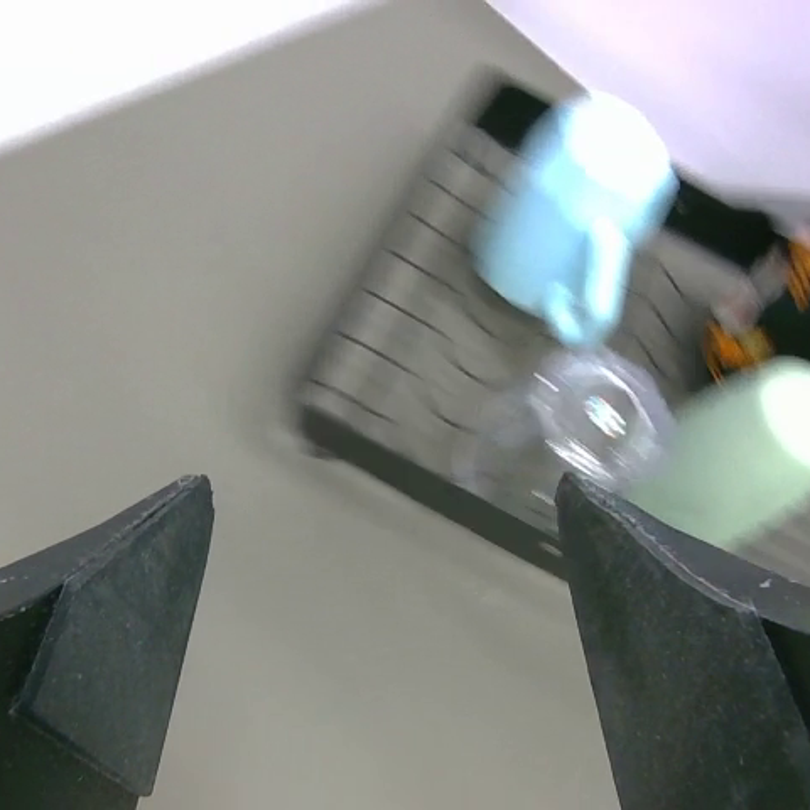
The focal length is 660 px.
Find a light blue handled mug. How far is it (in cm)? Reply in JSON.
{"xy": [593, 189], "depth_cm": 34.7}
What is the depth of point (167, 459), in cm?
36.9
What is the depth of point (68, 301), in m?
0.40
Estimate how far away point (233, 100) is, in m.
0.49
